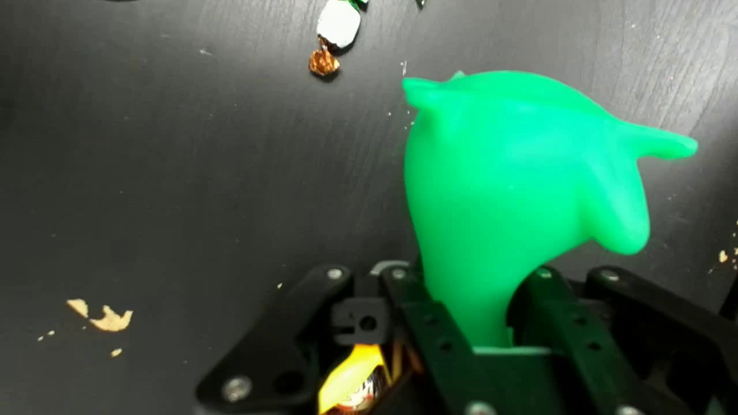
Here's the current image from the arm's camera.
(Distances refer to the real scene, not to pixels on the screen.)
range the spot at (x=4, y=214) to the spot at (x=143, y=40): 14 cm
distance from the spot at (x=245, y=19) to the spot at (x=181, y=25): 4 cm
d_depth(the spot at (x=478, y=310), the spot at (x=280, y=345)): 3 cm
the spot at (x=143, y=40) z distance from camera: 24 cm
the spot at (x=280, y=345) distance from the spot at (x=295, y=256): 18 cm
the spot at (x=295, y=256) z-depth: 28 cm
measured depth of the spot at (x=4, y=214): 26 cm
